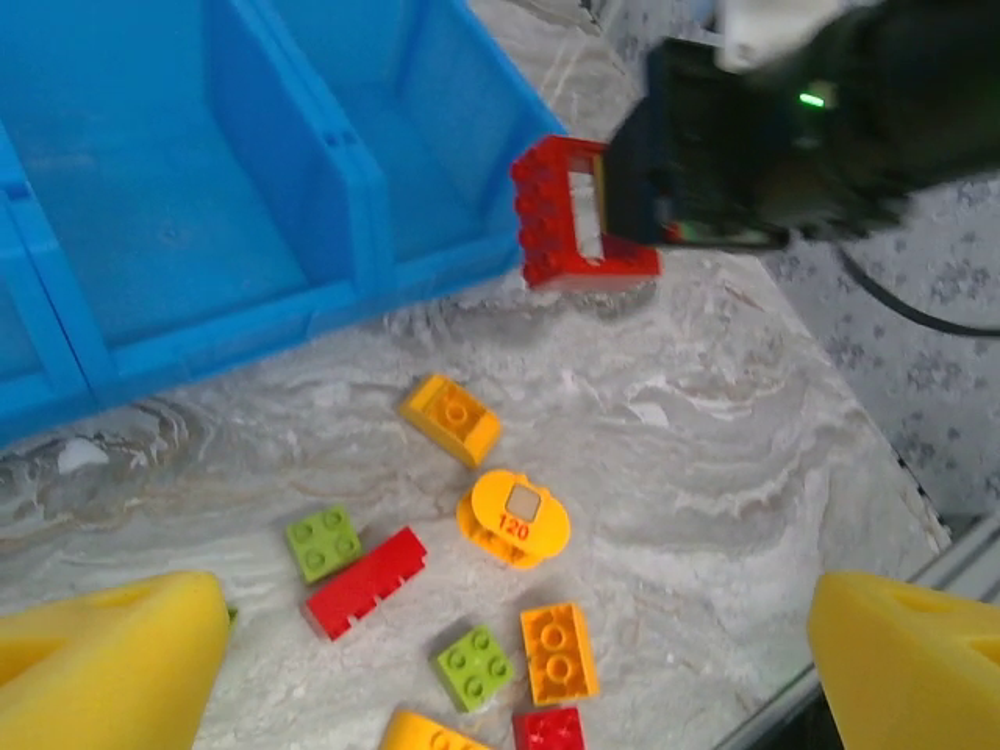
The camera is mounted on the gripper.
| length (the orange brick at (450, 419)) | 6.1 centimeters. |
| spatial distance the orange brick at (450, 419) to the lime square at (324, 542) | 11.0 centimeters. |
| breadth of the orange brick at (450, 419) | 3.7 centimeters. |
| closest to lens, the red brick at (364, 582) or the orange brick at (450, 419) | The red brick. |
| width of the lime square in scene | 3.3 centimeters. |
| range to the lime square | 31.9 centimeters. |
